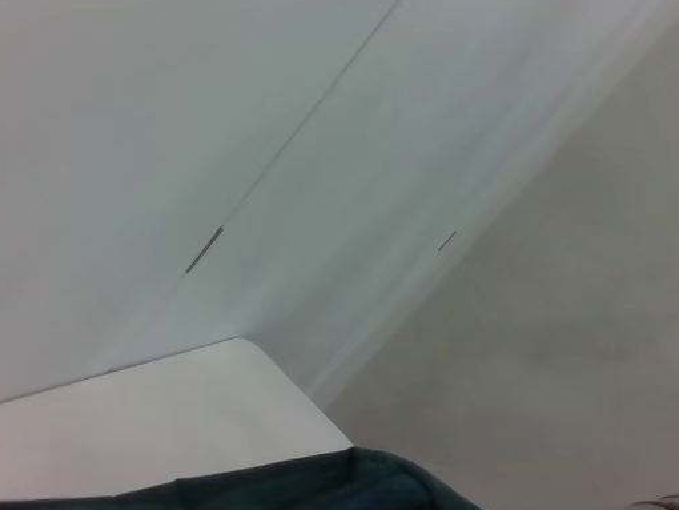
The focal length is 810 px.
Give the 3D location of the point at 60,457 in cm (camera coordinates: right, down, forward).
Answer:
(-17.8, 12.9, 51.9)

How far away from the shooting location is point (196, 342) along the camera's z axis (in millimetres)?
730

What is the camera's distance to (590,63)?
3.552 ft

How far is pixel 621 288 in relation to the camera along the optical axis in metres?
1.51

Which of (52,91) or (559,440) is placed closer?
(52,91)

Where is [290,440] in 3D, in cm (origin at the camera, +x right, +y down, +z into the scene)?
(-4.4, 16.8, 74.1)

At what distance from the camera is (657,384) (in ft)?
4.98

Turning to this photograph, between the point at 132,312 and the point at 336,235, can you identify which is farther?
the point at 336,235

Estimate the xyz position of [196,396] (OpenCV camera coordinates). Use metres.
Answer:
(-0.121, 0.119, 0.686)

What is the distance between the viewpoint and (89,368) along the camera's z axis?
585mm

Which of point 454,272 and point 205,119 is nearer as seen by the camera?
point 205,119

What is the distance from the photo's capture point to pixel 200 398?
686mm

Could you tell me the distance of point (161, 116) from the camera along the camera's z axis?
15.72 inches

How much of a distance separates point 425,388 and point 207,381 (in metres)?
0.98

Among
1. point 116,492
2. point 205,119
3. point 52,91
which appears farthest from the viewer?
point 116,492

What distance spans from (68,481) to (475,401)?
1203mm

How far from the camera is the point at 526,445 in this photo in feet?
5.25

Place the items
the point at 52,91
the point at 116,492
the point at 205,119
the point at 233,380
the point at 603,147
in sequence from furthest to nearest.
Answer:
the point at 603,147 → the point at 233,380 → the point at 116,492 → the point at 205,119 → the point at 52,91

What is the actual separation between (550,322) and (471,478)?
0.35 metres

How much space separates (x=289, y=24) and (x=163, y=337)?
31.8 centimetres

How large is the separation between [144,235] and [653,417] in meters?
1.29

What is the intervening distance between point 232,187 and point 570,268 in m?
1.13

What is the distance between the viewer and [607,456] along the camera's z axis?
5.119 ft
